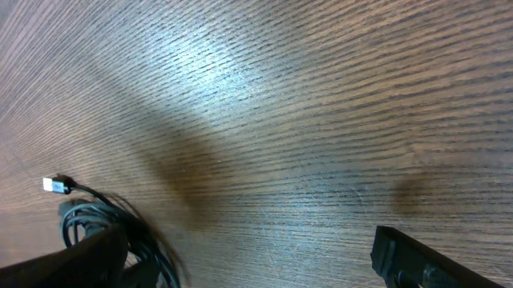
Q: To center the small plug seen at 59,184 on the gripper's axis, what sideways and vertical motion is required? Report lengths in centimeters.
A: 18.2 left, then 6.4 down
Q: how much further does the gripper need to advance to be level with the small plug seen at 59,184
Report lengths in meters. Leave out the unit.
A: 0.129
